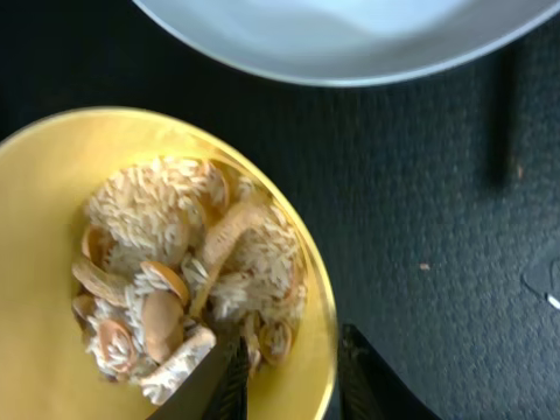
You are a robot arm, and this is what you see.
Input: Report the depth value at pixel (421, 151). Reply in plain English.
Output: Pixel (421, 151) lies at roughly 0.130 m from the camera.
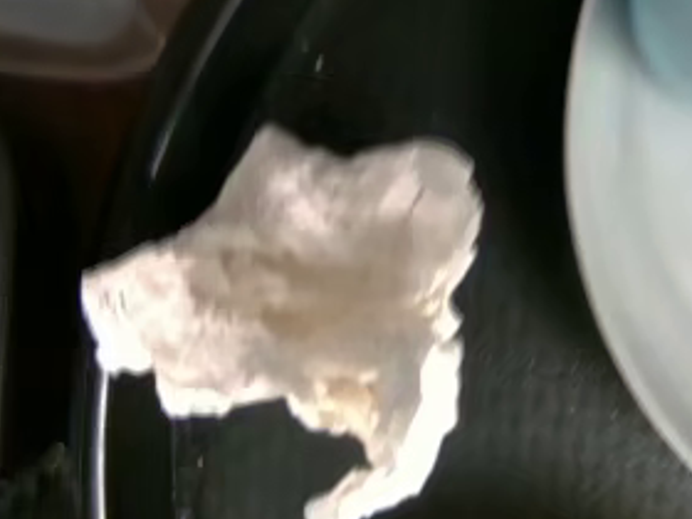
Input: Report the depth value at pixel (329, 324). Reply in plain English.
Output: Pixel (329, 324) lies at roughly 0.134 m from the camera.
